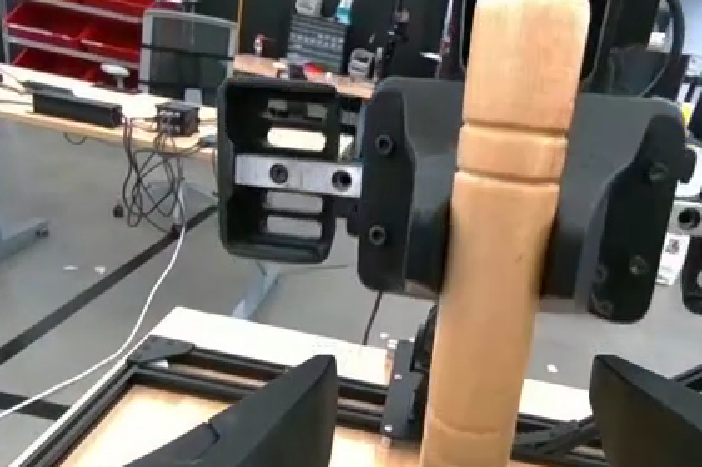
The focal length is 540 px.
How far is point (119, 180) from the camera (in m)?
3.543
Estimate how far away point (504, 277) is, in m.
0.084
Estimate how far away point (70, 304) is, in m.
2.255
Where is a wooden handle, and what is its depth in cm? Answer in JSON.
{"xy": [532, 17], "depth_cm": 7.2}
